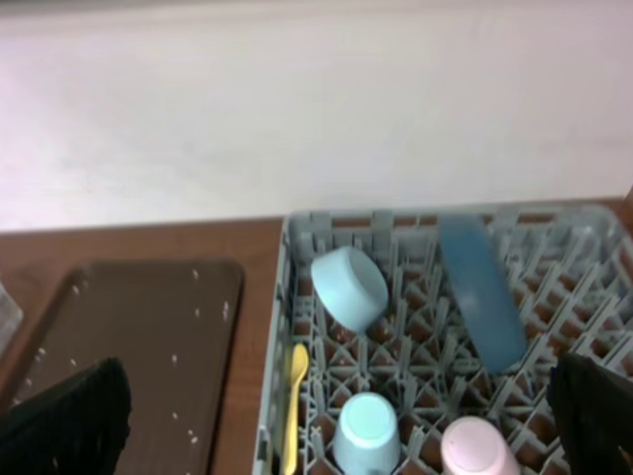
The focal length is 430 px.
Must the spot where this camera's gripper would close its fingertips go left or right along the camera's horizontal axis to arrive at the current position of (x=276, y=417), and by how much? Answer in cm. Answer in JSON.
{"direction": "left", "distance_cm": 4.9}

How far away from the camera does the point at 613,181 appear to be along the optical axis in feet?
2.429

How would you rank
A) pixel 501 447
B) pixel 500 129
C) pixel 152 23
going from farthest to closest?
pixel 500 129 > pixel 152 23 > pixel 501 447

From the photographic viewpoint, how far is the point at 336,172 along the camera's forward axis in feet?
2.365

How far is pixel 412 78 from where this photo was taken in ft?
1.981

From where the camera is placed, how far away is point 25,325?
2.198 feet

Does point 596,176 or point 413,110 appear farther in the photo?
point 596,176

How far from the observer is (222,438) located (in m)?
0.532

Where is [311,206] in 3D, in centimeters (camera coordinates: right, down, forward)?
(-0.7, -5.6, 77.7)

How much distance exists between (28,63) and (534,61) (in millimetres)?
698

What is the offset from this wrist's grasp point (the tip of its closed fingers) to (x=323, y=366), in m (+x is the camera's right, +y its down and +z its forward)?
(0.007, 0.137, 0.476)

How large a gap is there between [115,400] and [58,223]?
2.738 feet

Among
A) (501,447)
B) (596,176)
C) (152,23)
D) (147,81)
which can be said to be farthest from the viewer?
(596,176)

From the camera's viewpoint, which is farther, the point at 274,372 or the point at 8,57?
the point at 8,57

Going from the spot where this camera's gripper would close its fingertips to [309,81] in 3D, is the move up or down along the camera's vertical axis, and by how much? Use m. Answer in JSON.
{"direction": "up", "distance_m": 0.256}

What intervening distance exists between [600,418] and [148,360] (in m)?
0.627

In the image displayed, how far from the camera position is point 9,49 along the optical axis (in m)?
0.575

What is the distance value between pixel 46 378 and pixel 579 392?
2.280 ft

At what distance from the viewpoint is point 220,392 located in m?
0.570

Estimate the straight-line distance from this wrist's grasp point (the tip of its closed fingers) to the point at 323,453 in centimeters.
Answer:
45.7

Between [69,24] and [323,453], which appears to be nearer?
[323,453]

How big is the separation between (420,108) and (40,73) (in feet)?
1.772

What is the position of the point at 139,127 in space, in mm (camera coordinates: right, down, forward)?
(-270, -168, 659)

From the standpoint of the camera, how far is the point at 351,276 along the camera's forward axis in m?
0.541

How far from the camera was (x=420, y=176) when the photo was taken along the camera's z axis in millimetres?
729

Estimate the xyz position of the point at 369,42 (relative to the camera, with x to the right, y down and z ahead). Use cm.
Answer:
(7.2, -26.1, 56.9)

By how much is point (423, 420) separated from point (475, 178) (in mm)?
416
